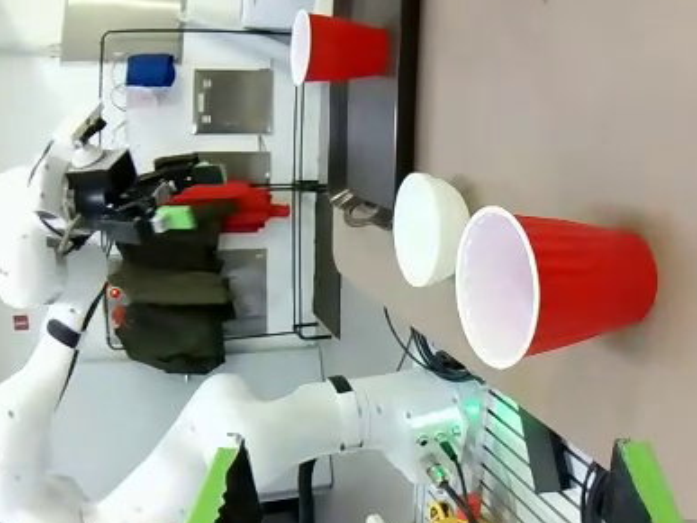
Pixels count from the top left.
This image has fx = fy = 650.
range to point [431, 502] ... 98 centimetres
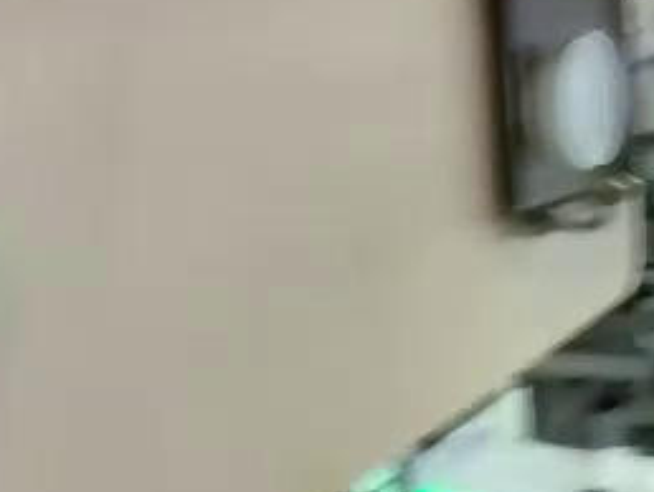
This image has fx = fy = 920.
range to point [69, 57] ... 40 centimetres
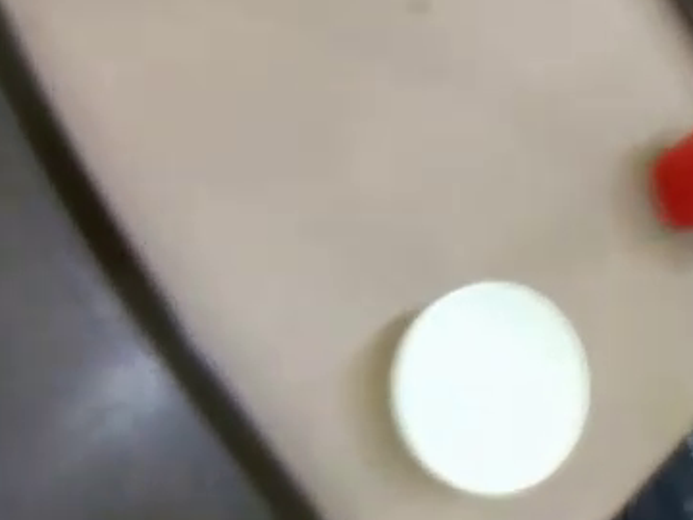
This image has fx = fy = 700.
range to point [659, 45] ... 52 centimetres
